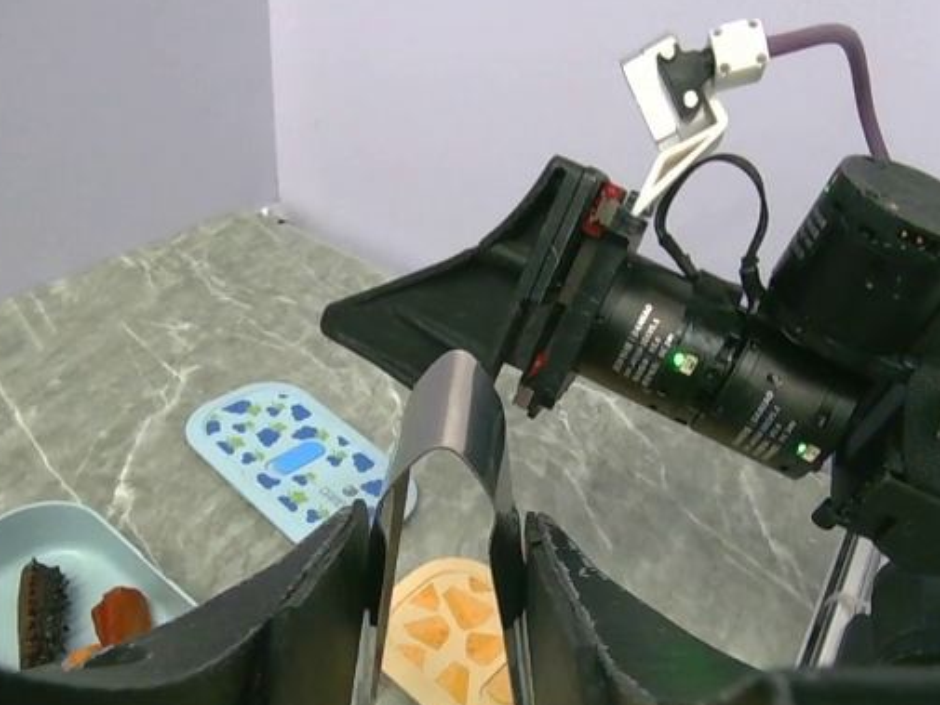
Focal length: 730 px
| sideways alignment to the dark spiky chunk | left 23.9 cm |
| distance, fingertips to the food at <120, 616> | 31.3 cm |
| the dark spiky chunk depth along approach from the fingertips | 11.1 cm |
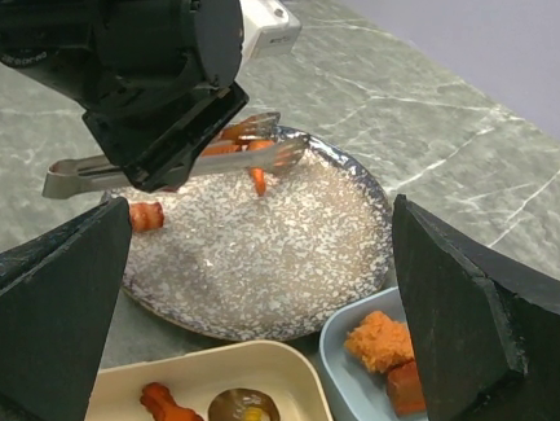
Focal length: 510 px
| sideways alignment to the speckled plate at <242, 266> | left 2.5 cm |
| distance, fingertips to the food at <236, 409> | 24.4 cm |
| the speckled plate depth along approach from the fingertips | 12.1 cm |
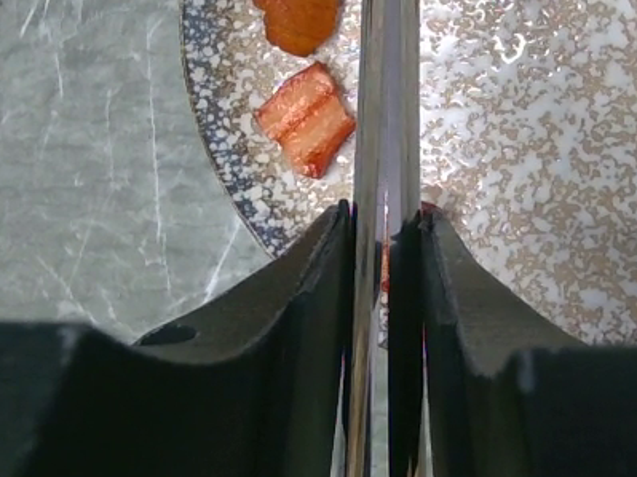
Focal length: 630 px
| sideways alignment to the food at <304, 118> | left 3.7 cm |
| the food at <304, 118> depth along approach from the fingertips | 8.1 cm |
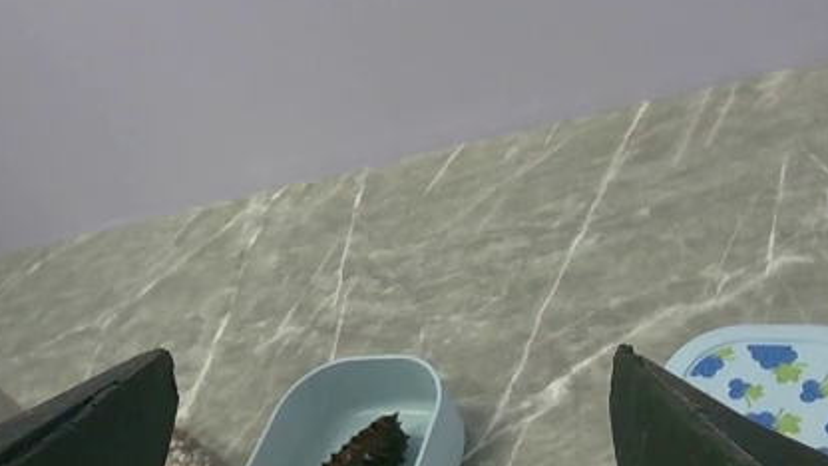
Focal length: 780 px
| sideways alignment to the dark spiky chunk | left 2.0 cm |
| the dark spiky chunk depth along approach from the fingertips | 9.9 cm |
